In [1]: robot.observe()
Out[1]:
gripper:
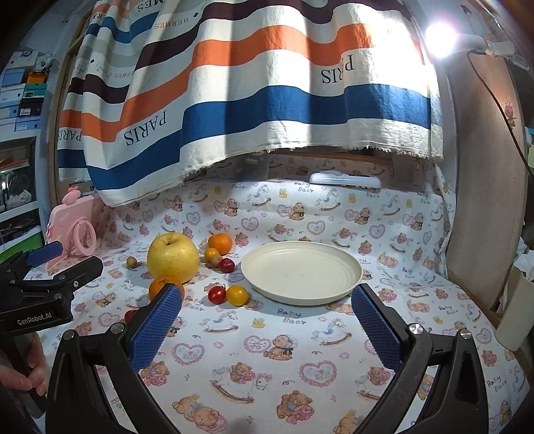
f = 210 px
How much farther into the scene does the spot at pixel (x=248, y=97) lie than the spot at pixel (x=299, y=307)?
6.3 centimetres

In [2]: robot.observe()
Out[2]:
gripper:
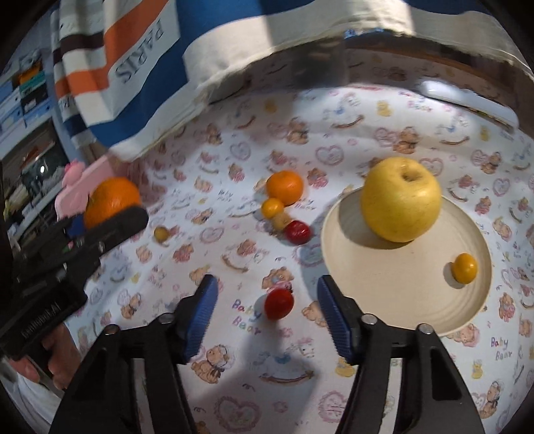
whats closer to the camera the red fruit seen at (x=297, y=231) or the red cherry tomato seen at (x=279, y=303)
The red cherry tomato

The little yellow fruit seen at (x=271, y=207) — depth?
24.7 centimetres

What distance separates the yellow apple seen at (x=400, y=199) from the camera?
14.6 centimetres

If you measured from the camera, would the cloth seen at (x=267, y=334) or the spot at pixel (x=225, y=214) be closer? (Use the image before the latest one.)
The cloth seen at (x=267, y=334)

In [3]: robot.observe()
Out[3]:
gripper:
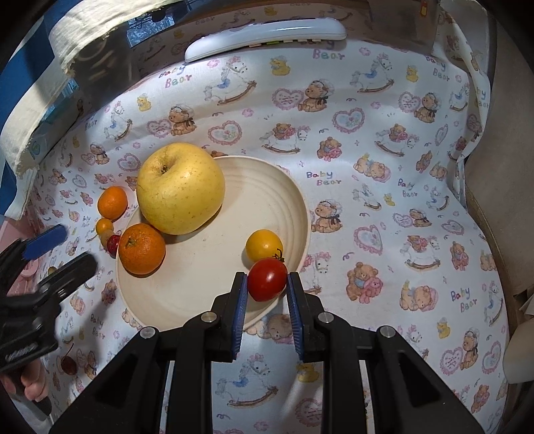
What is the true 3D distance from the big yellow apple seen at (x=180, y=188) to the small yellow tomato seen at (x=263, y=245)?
7.7 centimetres

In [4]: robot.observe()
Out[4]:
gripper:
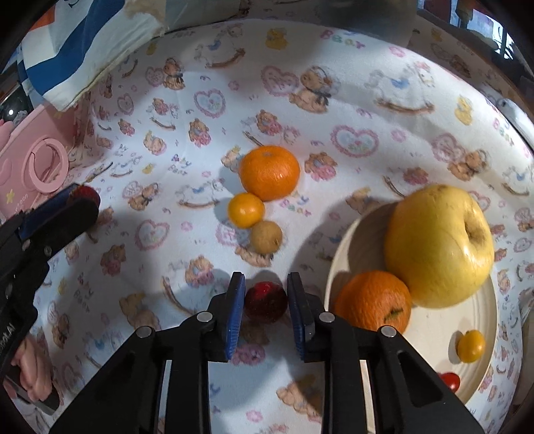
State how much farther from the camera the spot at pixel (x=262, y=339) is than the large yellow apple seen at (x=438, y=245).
3.6 centimetres

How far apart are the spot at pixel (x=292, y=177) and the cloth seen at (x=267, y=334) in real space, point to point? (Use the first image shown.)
35.5 centimetres

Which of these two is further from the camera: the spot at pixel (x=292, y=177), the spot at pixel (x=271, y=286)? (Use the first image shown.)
The spot at pixel (x=292, y=177)

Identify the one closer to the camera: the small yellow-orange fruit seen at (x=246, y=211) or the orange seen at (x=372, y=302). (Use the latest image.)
The orange

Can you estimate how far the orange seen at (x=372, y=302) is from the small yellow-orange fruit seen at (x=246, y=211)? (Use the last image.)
10.3 centimetres

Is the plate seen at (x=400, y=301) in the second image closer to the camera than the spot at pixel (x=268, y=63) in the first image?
Yes

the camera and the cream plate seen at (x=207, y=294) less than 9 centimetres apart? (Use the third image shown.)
No

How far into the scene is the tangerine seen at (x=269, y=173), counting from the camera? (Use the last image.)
15.2 centimetres

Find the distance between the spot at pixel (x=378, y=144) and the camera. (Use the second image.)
19.7 centimetres

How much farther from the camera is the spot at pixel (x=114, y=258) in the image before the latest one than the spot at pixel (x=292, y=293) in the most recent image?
10.6 centimetres

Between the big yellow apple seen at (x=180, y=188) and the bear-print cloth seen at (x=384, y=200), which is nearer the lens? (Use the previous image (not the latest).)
The big yellow apple

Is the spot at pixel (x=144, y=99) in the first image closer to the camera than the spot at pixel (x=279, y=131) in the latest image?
No

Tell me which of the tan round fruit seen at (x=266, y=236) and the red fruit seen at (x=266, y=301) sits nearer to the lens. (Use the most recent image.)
The red fruit

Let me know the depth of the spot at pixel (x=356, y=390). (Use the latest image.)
4.1 centimetres

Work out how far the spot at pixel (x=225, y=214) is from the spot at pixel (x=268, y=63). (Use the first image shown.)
30.7 centimetres

